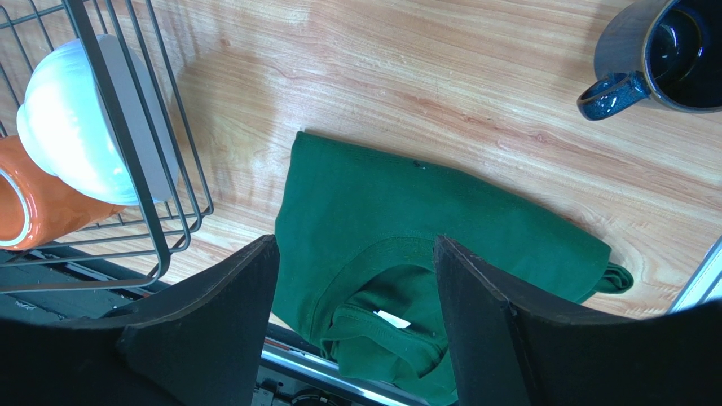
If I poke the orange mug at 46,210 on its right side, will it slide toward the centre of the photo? No
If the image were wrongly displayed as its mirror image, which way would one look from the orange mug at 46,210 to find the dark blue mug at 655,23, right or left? Left
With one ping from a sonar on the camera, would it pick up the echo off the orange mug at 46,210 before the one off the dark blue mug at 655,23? No
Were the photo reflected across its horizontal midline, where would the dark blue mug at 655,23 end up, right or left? Right
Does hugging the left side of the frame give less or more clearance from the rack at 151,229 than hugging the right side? Less
